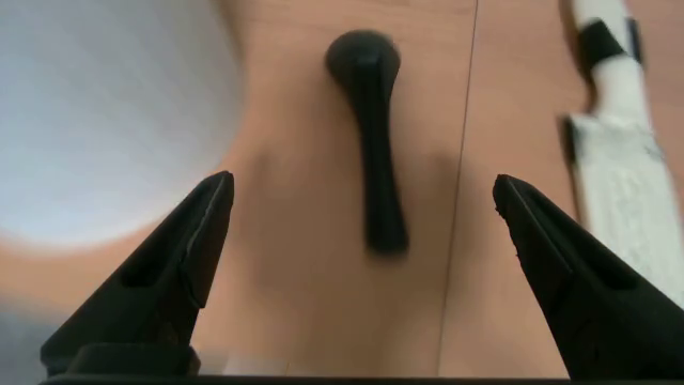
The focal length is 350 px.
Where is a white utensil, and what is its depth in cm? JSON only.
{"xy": [619, 160], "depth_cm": 21.6}
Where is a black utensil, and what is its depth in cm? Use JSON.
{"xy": [368, 139], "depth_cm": 22.0}
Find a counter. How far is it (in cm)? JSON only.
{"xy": [310, 279], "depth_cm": 18.9}
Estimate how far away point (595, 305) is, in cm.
7.7
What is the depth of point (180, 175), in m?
0.203
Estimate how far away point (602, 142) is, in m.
0.220
